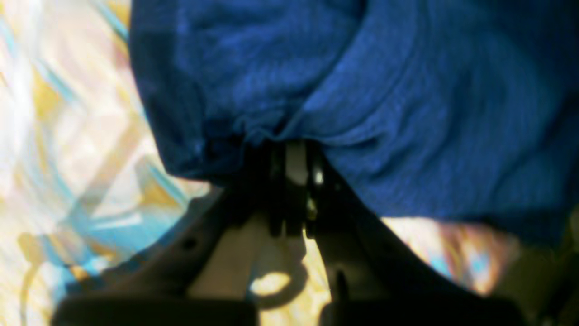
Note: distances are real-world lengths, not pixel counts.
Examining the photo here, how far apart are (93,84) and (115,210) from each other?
4.9 centimetres

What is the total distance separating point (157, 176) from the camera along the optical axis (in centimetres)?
9.9

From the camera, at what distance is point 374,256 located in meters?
0.060

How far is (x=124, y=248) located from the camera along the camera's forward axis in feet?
0.333

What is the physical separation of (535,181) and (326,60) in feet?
0.395

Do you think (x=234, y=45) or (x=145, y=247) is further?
(x=145, y=247)

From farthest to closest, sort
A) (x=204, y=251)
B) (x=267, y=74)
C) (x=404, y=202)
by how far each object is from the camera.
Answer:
(x=404, y=202)
(x=267, y=74)
(x=204, y=251)

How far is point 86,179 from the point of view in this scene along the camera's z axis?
9.5 cm

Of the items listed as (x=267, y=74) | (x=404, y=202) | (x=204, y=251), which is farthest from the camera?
(x=404, y=202)

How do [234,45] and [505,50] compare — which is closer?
[234,45]

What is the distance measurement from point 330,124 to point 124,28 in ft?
0.266

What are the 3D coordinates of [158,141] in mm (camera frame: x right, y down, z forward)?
(-50, -9, 91)

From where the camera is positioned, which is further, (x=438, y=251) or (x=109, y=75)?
(x=438, y=251)

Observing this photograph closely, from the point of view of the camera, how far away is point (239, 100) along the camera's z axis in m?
0.084

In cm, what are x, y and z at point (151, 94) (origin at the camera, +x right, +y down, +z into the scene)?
(-5.0, -2.5, 8.6)

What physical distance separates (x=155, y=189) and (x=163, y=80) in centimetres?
4.4

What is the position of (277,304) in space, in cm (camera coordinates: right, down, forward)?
(-0.8, 6.7, 11.9)

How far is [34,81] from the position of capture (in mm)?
86

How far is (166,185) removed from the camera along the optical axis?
0.100 metres

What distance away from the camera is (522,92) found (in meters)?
0.106

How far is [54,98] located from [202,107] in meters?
0.056

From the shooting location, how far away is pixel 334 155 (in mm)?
97

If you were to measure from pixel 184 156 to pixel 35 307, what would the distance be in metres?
0.092
